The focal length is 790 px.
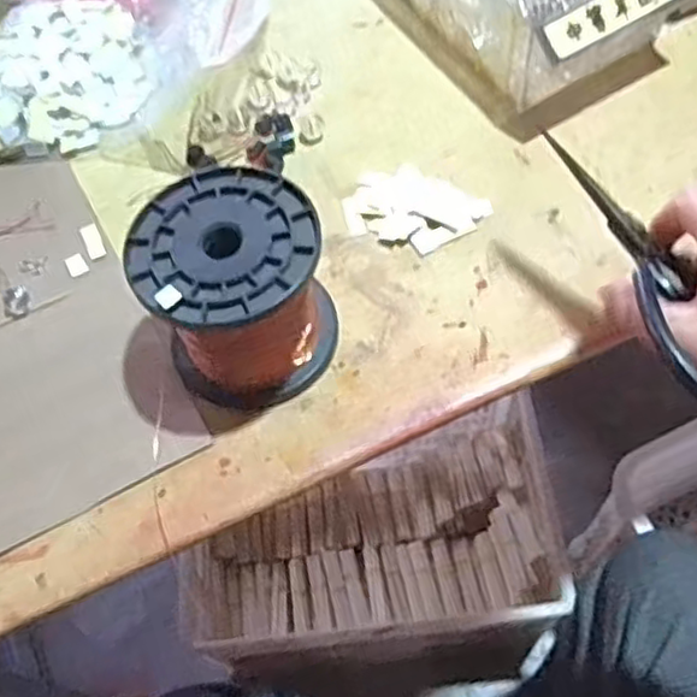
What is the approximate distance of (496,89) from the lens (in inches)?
21.41

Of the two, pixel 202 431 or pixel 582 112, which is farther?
pixel 582 112

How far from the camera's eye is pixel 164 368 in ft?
1.49

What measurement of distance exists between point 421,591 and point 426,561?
0.122 ft

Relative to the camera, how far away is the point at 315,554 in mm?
982

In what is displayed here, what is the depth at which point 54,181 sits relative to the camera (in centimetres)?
54.1

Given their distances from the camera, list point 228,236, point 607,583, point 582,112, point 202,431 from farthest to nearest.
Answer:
point 607,583 > point 582,112 > point 202,431 > point 228,236

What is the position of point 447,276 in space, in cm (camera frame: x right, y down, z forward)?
(5.9, -4.2, 47.5)

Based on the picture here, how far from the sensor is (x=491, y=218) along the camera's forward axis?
495 millimetres

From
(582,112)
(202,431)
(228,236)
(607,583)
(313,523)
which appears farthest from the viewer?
(313,523)

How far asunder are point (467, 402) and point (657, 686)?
0.997 ft

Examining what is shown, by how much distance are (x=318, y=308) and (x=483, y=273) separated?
10.1cm

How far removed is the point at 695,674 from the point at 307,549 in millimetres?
528

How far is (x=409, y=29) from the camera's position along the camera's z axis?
1.928 feet

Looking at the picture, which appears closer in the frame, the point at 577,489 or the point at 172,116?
the point at 172,116

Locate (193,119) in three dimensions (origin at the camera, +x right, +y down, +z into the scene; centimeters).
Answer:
(-10.8, -15.7, 55.6)

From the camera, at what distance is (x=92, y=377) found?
45.8cm

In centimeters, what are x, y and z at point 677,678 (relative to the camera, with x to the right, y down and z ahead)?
(23.9, 24.1, 55.9)

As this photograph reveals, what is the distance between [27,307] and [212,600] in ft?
1.86

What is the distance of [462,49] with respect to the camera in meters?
0.56

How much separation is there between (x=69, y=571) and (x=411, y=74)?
39.3cm

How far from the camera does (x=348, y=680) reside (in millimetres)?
1165
